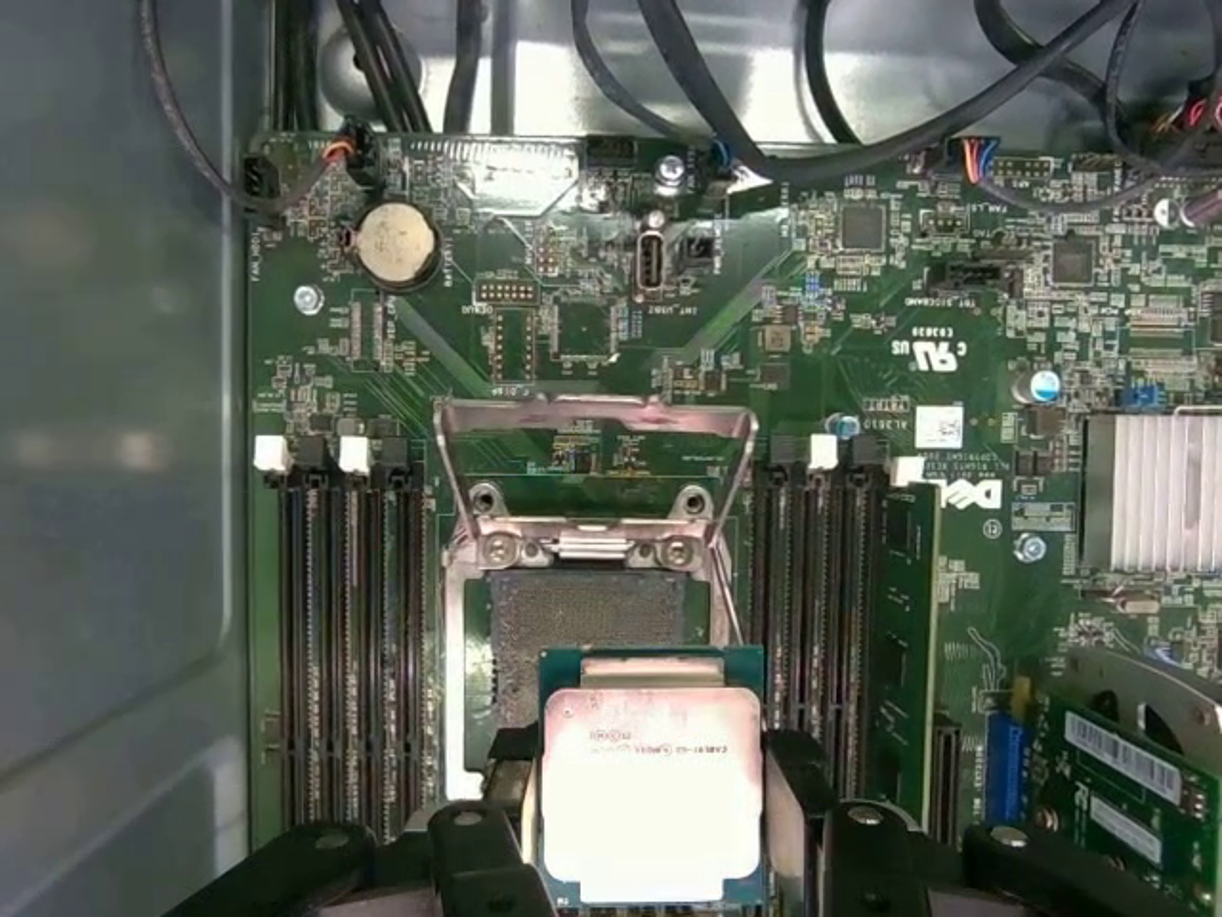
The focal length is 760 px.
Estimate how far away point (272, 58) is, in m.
0.209
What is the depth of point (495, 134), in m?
0.199
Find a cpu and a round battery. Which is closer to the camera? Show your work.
Cpu: pixel (652, 793), depth ~ 14.3 cm
Round battery: pixel (398, 241), depth ~ 19.4 cm
Depths: 14.3 < 19.4
Answer: cpu
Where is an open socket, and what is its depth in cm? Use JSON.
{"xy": [585, 610], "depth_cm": 19.9}
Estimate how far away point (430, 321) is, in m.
0.201
